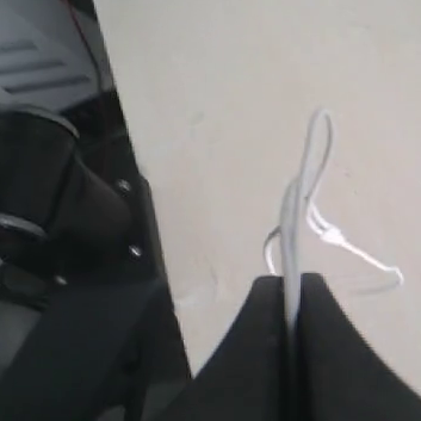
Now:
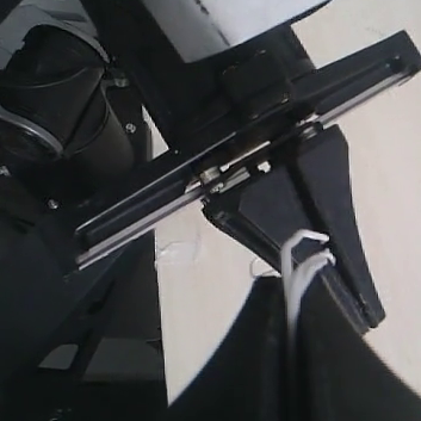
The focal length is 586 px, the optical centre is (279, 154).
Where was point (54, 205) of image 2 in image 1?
[63, 281]
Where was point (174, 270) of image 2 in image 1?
[198, 319]
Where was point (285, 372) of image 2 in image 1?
on the gripper
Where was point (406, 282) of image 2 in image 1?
out of view
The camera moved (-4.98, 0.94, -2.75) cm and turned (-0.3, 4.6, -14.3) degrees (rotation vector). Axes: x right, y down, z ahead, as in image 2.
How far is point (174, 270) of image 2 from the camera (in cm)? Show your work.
In image 1: (198, 319)
Lens distortion: small
With the camera's turn undone = (198, 319) rotated by (0.3, -4.6, 14.3) degrees = (111, 287)
Shift in x = 111 - 174 = -63 px
Pixels from centre = 111 - 279 = -168 px
Depth = (focal length × move right - pixels from centre × move ahead) / shift = (586 × (-4.98) - (-168) × (-2.75)) / (-63) = (-2918.28 - 462) / (-63) = -3380.28 / (-63) = 53.7 cm
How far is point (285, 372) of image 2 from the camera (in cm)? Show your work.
In image 1: it moves with the camera, so can't triangulate
Estimated depth ≈ 9.3 cm
